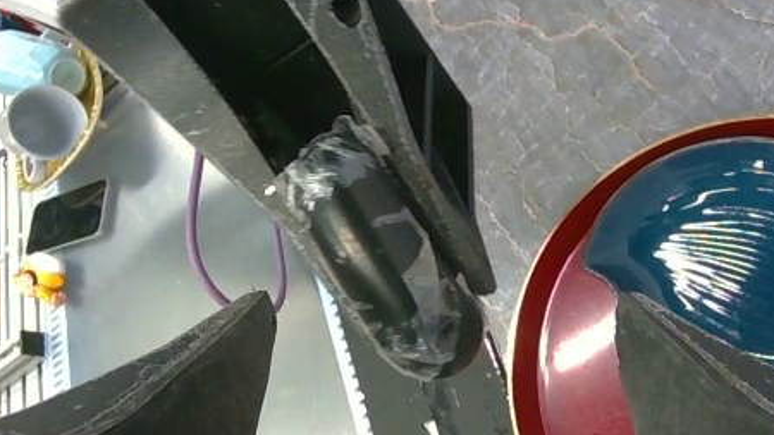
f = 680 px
Give the horizontal offset in the image from the fingertips to the red plate at 571,422. Give it in m.
0.079 meters right
How far past the fingertips, in the pointing direction, is the red plate at 571,422 in m?
0.098 meters
